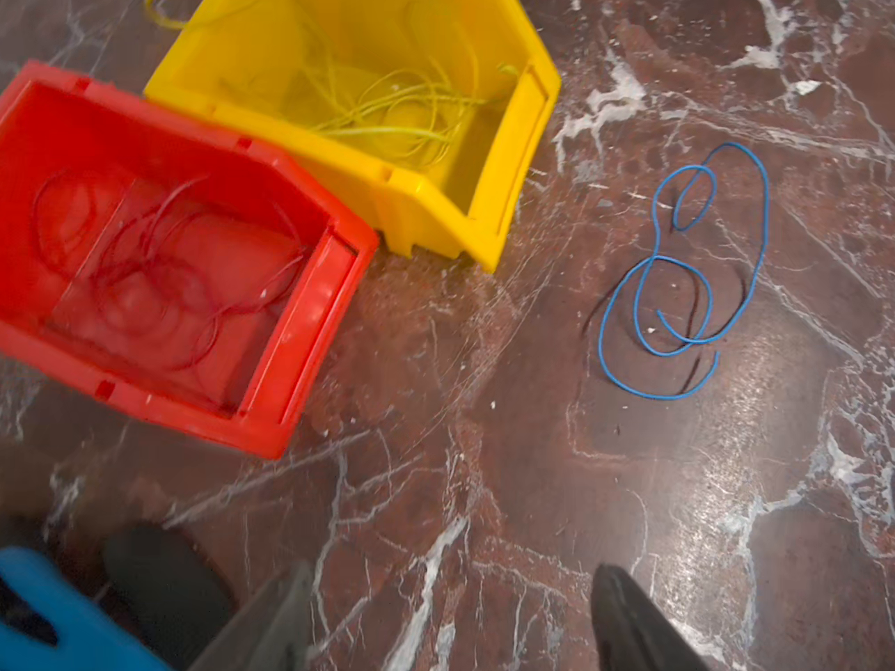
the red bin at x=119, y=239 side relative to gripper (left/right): left
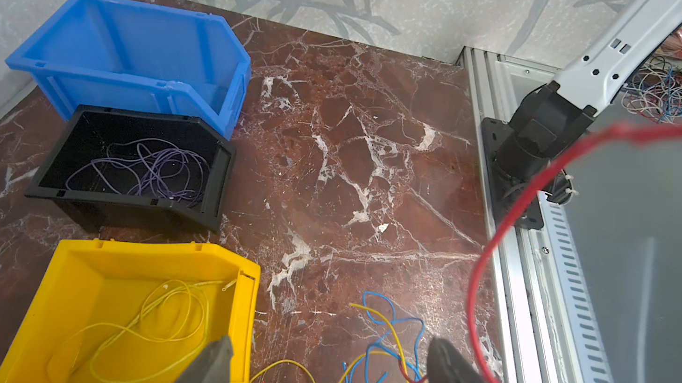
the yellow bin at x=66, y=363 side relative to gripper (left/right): left
